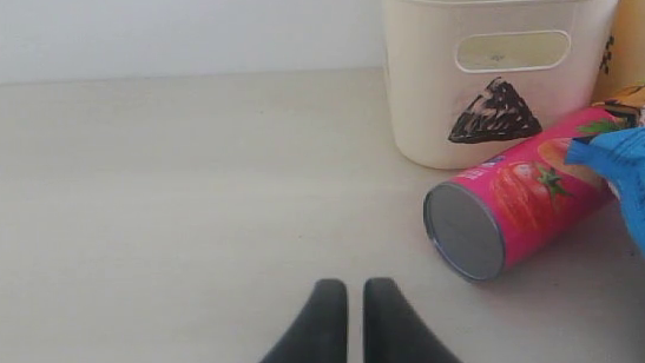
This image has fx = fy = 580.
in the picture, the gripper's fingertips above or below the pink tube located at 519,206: below
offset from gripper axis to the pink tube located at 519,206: right: 10 centimeters, down: 6 centimeters
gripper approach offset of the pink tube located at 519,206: 22 centimeters
